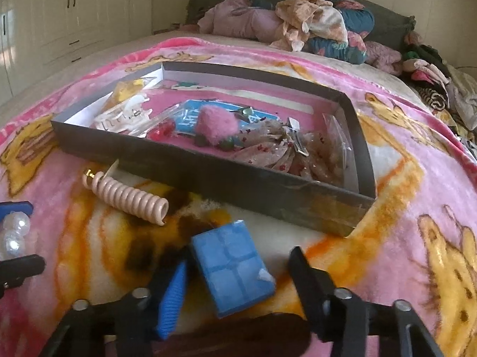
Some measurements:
Operator: Is the blue block located at (x=236, y=275) too wide for the jaws at an opening of 5cm? Write 1 for yes and 0 for no.
Robot: 0
Operator: quick depth q: does the pink pom-pom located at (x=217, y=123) need to go farther from the cam or closer to the cam to get to the blue block located at (x=236, y=275)?
Robot: closer
Operator: Down or up: in the picture, where is the blue block located at (x=236, y=275) compared with the pink pom-pom?
Robot: down
